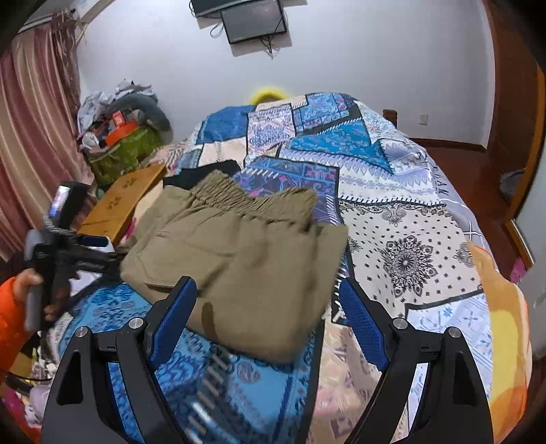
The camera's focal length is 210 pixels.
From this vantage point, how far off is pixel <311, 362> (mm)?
122 mm.
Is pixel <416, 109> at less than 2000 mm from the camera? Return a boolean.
True
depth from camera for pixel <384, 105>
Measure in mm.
1215 mm.
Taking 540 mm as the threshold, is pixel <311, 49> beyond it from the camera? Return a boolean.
True
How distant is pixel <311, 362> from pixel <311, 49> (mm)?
1579 mm.
